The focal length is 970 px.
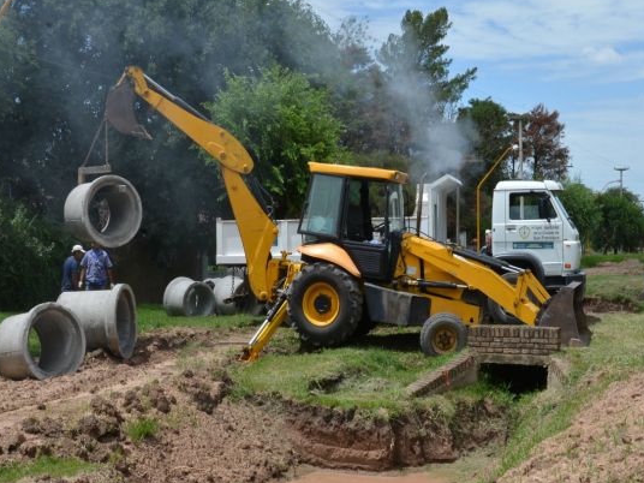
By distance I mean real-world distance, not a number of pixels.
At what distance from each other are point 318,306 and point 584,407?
5.81 metres

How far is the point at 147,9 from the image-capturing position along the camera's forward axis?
26880 millimetres

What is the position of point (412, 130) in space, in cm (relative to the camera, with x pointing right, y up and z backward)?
(284, 348, -3038)

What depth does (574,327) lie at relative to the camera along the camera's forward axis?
549 inches

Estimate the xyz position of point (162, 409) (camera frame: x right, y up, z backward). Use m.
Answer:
(-1.67, -1.76, -10.18)

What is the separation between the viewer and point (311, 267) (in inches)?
569

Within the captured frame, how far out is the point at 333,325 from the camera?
14.2 meters

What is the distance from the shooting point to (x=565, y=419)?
30.1ft

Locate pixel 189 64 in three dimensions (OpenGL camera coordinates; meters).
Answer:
(-3.99, 5.33, -29.32)

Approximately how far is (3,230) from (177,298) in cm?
596

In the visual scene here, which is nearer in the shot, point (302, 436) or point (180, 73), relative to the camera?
point (302, 436)

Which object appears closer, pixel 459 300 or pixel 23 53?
pixel 459 300

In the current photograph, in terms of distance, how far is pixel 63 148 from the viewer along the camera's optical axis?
29.2 meters

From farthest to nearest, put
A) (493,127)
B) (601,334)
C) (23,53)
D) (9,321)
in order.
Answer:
(493,127) → (23,53) → (601,334) → (9,321)

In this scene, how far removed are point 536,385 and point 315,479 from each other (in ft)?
14.8

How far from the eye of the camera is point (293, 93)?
28.6 meters

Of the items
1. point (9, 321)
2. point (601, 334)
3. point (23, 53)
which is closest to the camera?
point (9, 321)

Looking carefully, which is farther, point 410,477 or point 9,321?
point 9,321

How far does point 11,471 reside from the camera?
7771 millimetres

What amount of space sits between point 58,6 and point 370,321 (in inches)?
634

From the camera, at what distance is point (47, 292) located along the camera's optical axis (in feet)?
85.0

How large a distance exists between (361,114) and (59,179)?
13.1 metres

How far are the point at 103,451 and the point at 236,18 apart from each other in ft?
69.1
